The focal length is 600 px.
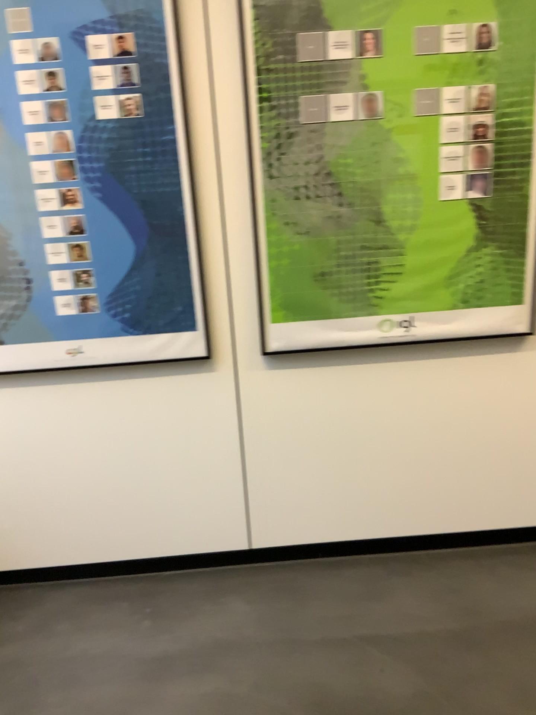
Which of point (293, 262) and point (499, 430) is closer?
point (293, 262)

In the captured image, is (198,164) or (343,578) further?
(343,578)

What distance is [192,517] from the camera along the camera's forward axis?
7.22 feet

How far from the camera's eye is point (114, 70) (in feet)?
5.67

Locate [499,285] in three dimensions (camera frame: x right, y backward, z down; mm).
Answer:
(765, -1960, -213)

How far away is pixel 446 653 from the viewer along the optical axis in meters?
1.81

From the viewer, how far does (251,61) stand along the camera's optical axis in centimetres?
174

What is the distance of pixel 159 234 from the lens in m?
1.87

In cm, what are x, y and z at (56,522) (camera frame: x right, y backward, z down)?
(-77, -218, 63)

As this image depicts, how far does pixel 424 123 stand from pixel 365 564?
5.08 feet

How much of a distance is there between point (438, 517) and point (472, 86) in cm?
148

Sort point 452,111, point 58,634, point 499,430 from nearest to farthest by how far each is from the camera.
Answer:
point 452,111
point 58,634
point 499,430

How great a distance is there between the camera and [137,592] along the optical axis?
2146mm

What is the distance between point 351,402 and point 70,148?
122cm

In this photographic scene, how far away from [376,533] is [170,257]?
1.28m

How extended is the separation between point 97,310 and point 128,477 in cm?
62

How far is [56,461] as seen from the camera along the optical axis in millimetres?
2111

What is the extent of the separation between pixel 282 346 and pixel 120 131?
0.84 meters

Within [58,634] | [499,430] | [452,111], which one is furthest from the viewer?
[499,430]

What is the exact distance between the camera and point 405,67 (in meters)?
1.76

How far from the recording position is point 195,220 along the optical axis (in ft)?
6.14

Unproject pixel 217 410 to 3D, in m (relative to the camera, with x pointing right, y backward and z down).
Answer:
(-0.17, -2.08, 0.21)
